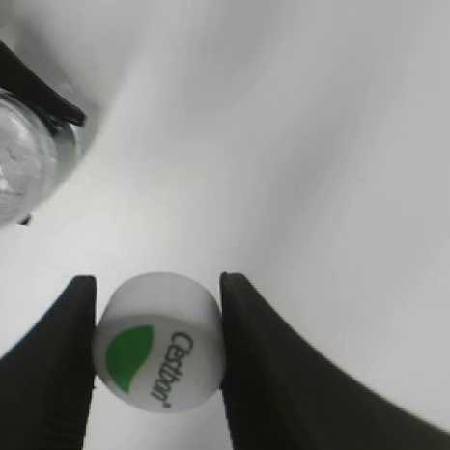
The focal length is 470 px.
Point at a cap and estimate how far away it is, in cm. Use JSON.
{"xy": [159, 354], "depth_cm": 10.4}
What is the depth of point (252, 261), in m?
0.30
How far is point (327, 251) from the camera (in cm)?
29.7
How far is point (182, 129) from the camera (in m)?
0.28
